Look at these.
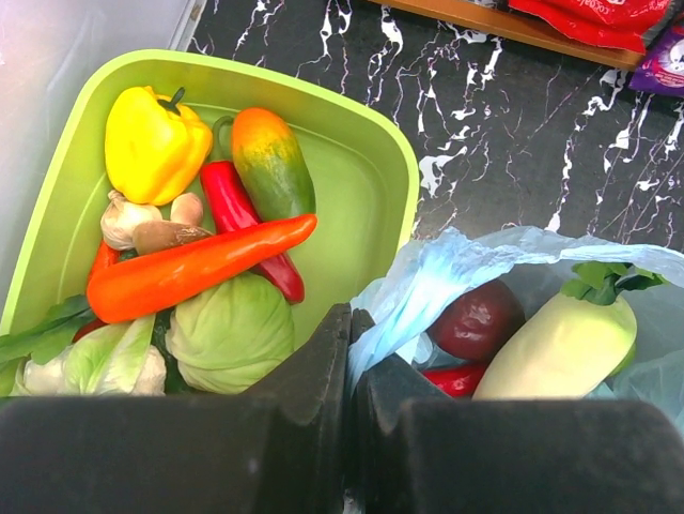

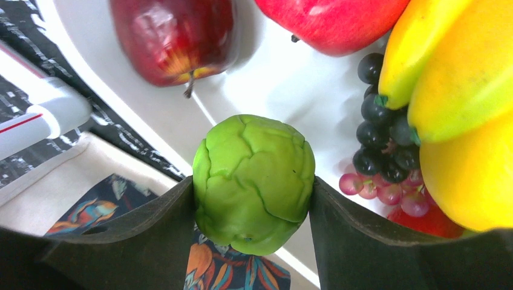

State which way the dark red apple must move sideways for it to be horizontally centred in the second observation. Right.
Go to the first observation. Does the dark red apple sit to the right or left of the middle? Right.
